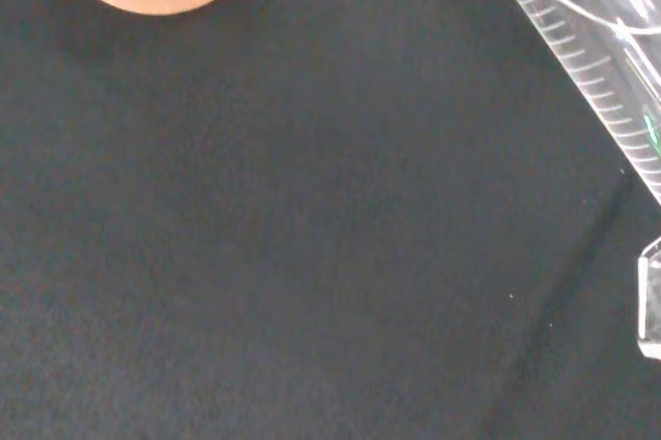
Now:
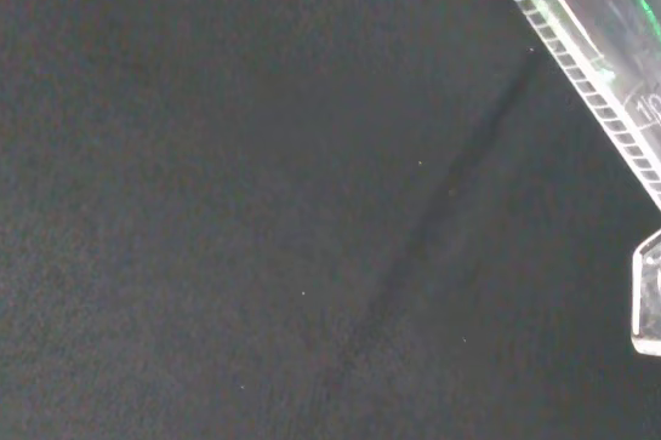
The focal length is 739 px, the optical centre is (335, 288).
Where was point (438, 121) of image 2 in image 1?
[526, 253]
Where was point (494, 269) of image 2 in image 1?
[612, 410]
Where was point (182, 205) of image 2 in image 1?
[264, 356]
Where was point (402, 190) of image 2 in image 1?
[494, 328]
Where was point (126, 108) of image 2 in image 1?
[209, 265]
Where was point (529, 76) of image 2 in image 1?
[623, 200]
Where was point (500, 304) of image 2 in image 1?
out of view
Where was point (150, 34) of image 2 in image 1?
[230, 195]
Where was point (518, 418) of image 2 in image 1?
out of view
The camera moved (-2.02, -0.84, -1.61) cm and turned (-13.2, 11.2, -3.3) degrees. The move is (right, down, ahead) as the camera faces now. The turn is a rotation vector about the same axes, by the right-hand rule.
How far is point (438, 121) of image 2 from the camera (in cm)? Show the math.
In image 1: (526, 253)
Lens distortion: small
Corrected for the turn = (526, 253) rotated by (13.2, -11.2, 3.3) degrees = (388, 88)
Disparity in x = 388 - 438 = -50 px
Pixels from centre = 388 - 335 = 53 px
Depth = (focal length · move right - pixels from centre · move ahead) / disparity = (739 · (-2.02) - 53 · (-1.61)) / (-50) = (-1492.78 - (-85.33)) / (-50) = -1407.45 / (-50) = 28.1 cm
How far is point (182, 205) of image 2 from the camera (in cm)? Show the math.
In image 1: (264, 356)
Lens distortion: small
Corrected for the turn = (264, 356) rotated by (13.2, -11.2, 3.3) degrees = (113, 175)
Disparity in x = 113 - 182 = -69 px
Pixels from centre = 113 - 335 = -222 px
Depth = (focal length · move right - pixels from centre · move ahead) / disparity = (739 · (-2.02) - (-222) · (-1.61)) / (-69) = (-1492.78 - 357.42) / (-69) = -1850.2 / (-69) = 26.8 cm
